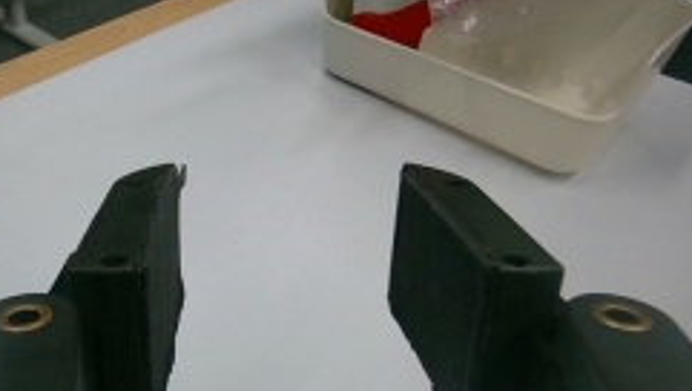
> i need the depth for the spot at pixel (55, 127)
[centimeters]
40.7 cm
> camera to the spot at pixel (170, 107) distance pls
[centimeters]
44.8 cm
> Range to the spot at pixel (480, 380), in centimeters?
8.6 cm
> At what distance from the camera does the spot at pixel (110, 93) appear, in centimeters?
45.1 cm
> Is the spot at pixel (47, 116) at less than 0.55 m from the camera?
Yep
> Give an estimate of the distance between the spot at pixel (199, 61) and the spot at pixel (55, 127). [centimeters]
14.0 cm
